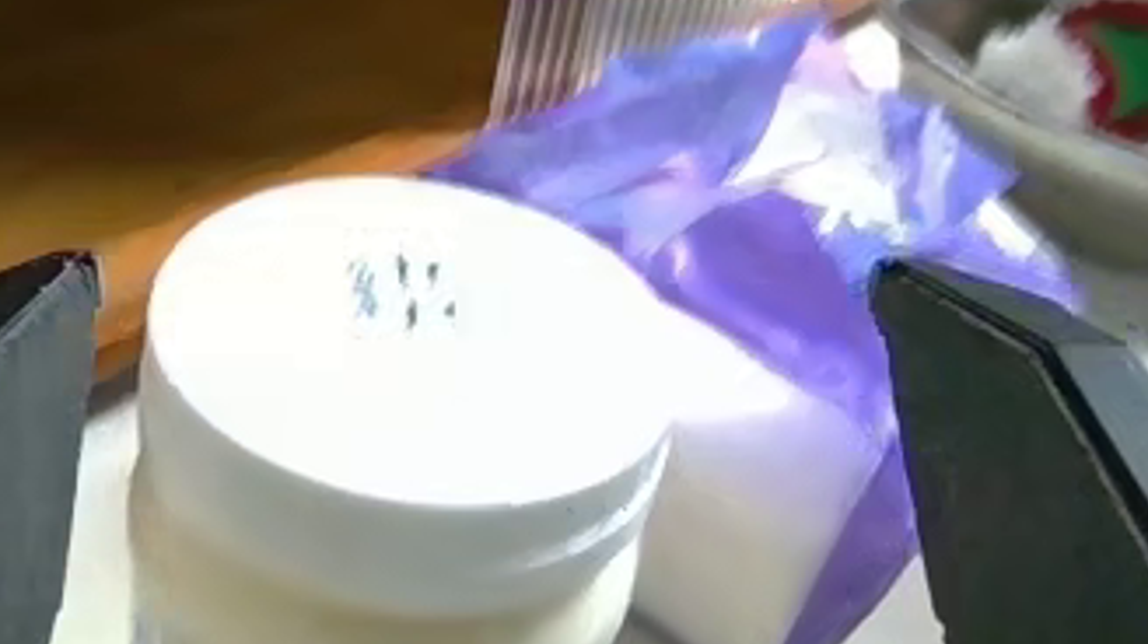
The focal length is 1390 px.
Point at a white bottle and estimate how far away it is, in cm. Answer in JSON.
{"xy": [404, 418], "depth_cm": 13.1}
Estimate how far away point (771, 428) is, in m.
0.20
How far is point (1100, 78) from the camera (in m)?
0.37
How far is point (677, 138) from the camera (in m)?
0.24
